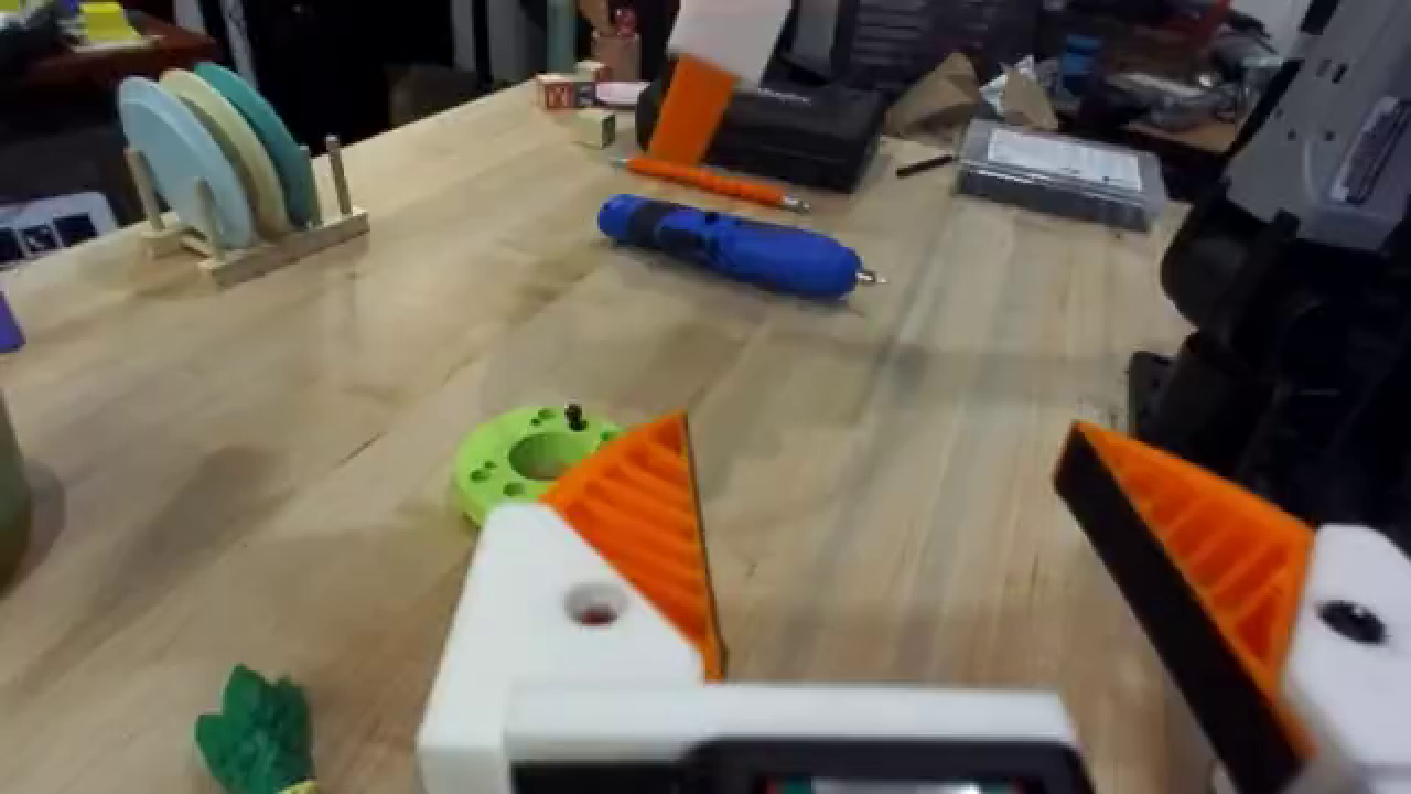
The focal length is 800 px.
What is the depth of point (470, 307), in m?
0.546
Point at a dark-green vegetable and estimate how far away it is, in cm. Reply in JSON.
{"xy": [256, 728], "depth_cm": 26.7}
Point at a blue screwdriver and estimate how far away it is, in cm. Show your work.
Pixel: (728, 248)
Endpoints: (598, 212), (861, 278)
Apparent size = √((861 − 598)² + (278 − 212)²) = 271 px
Physical size ≈ 21.1 cm
Distance from the camera = focal length × physical size ÷ apparent size = 800 × 21.1 ÷ 271 = 62.3 cm
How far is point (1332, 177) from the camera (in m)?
0.332
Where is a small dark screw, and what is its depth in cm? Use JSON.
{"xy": [576, 415], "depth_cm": 41.7}
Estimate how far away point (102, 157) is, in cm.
136.3
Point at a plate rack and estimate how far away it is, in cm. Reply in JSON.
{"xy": [292, 250], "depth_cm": 57.1}
